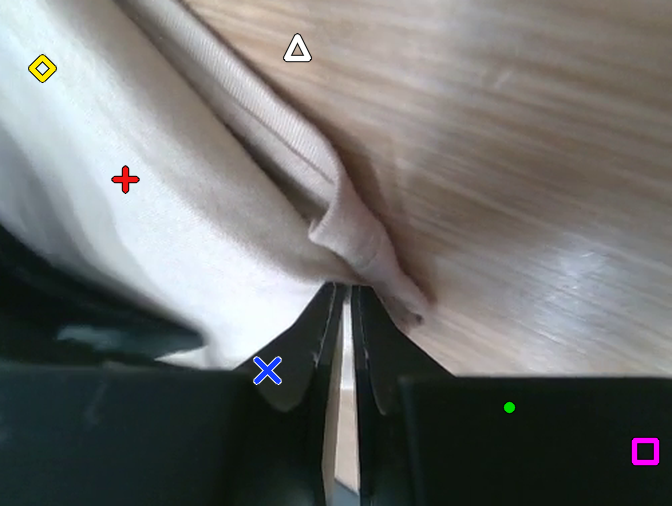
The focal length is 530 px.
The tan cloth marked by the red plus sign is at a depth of 0.183 m.
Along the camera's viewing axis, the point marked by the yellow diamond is 0.163 m out.
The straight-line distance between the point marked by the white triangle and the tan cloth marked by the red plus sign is 0.098 m.
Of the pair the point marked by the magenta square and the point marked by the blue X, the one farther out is the point marked by the blue X.
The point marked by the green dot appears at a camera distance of 0.033 m.
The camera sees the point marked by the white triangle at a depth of 0.112 m.
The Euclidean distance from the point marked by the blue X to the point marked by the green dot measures 0.058 m.
